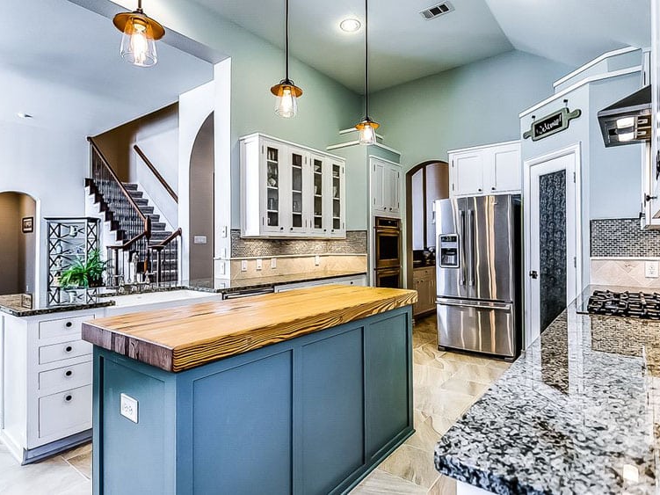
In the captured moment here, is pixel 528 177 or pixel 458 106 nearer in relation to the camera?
pixel 528 177

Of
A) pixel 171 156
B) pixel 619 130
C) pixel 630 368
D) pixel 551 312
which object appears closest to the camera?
pixel 630 368

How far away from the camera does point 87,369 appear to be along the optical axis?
267cm

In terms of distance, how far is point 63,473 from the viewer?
2350 millimetres

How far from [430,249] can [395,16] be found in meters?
4.26

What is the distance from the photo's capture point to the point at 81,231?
25.5ft

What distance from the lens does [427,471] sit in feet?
7.72

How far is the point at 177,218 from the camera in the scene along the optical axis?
742 cm

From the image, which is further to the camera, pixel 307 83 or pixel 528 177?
pixel 307 83

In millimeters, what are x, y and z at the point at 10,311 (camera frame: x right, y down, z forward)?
(-1909, 383, 2439)

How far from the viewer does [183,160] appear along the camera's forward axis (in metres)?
5.59

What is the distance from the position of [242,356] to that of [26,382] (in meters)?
1.72

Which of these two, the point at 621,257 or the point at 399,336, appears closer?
the point at 399,336

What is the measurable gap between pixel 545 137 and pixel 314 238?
2.83 m

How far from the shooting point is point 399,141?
6.22 m

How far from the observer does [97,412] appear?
1.68 meters

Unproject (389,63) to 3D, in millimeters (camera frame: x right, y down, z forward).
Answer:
(810, -2490, 5532)

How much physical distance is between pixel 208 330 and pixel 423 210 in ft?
22.1

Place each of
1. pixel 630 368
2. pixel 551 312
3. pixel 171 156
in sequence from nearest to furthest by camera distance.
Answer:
pixel 630 368 < pixel 551 312 < pixel 171 156

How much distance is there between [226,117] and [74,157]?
201 inches

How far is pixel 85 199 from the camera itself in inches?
314

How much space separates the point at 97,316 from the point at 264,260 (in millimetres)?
2313

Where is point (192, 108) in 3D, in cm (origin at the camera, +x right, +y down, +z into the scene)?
(-191, -192, 563)
